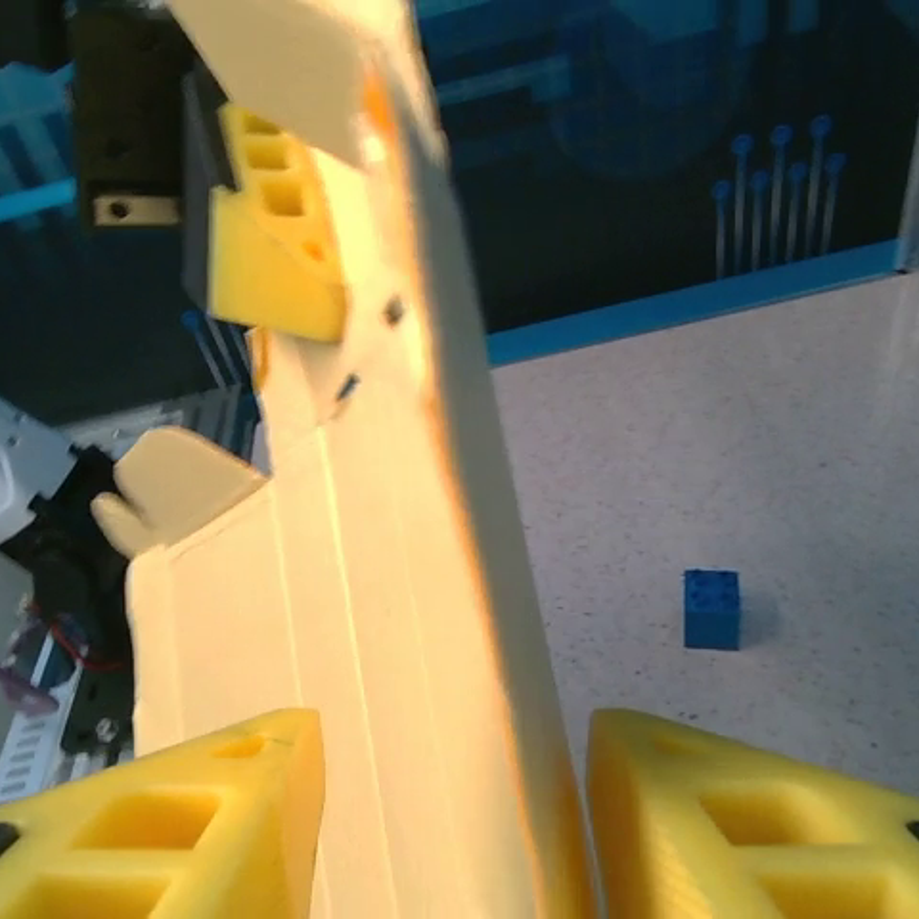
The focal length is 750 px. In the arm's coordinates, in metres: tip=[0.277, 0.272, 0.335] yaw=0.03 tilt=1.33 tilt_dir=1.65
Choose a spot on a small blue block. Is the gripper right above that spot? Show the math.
Small blue block: pixel (711, 592)
Spot straight below the gripper: below the image
Offset right in the image ≈ 0.106 m
Offset up in the image ≈ 0.243 m
Image right, in the arm's axes = (cos(yaw), sin(yaw)) = (cos(0.03), sin(0.03)) = (1.000, 0.030)
Image up, in the arm's axes = (-sin(yaw), cos(yaw)) = (-0.030, 1.000)
Move = offset right × image right + offset up × image up = 0.106 × (1.000, 0.030) + 0.243 × (-0.030, 1.000) = (0.099, 0.246) m
Target = tip + move = (0.277, 0.272) + (0.099, 0.246) = (0.376, 0.518) m
Length of the move = √(0.099² + 0.246²) = 0.265 m
Lined up (within 0.02 m)? 0.265 ≥ 0.02, so no
